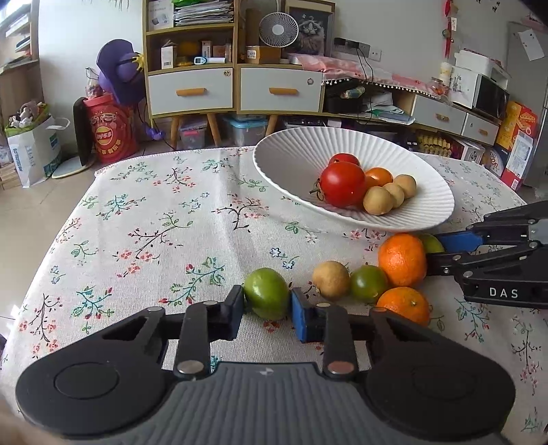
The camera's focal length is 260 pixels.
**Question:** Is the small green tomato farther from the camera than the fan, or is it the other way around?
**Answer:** fan

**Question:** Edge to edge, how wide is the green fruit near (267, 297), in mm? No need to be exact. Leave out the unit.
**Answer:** 25

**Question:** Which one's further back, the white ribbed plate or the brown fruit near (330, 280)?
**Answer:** white ribbed plate

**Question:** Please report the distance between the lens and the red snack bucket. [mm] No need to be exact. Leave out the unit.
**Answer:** 953

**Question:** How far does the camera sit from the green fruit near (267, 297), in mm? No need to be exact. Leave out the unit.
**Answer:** 138

